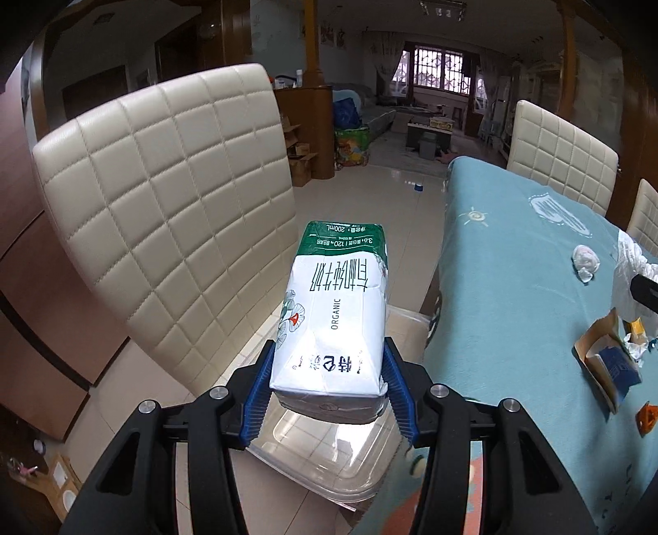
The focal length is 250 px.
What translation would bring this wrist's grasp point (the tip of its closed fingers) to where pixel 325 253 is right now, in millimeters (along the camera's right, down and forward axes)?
(-2, -49, 2)

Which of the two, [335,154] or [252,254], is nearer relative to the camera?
[252,254]

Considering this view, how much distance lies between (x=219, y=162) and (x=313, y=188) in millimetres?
1815

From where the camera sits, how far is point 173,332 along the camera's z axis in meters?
0.314

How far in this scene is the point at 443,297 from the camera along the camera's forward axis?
23.6cm

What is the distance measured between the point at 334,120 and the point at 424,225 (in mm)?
1502

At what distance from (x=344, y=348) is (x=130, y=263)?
279 mm

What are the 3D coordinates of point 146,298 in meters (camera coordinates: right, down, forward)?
(-0.233, 0.024, 0.260)

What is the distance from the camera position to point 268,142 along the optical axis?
372 millimetres

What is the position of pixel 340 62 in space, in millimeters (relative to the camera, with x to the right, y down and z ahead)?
(190, -3773, 3191)

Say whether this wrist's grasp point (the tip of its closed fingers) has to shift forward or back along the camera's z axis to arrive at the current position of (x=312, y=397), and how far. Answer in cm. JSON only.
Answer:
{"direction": "back", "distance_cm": 4.3}

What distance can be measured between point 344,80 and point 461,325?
4944 mm

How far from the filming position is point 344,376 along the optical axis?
0.289 feet

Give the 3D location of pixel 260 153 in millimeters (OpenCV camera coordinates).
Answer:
(-113, -208, 370)

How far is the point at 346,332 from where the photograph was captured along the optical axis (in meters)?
0.100

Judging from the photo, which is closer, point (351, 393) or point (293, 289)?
point (351, 393)

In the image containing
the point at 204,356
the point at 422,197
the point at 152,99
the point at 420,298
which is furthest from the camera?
the point at 422,197

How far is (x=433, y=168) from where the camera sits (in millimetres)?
2465

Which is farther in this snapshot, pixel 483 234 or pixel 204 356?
pixel 204 356

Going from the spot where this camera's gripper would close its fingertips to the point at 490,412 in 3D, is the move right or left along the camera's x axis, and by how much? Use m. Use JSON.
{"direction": "right", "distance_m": 0.054}

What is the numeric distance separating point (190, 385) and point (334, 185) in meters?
1.978

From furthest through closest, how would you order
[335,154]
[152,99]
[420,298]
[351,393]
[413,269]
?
[335,154] > [413,269] > [420,298] > [152,99] > [351,393]

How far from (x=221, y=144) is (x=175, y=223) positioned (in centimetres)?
13.1

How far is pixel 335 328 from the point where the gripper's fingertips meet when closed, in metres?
0.033

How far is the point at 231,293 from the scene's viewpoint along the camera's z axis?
42.2cm

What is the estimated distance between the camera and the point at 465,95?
3.757m

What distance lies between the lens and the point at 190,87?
23.1 centimetres
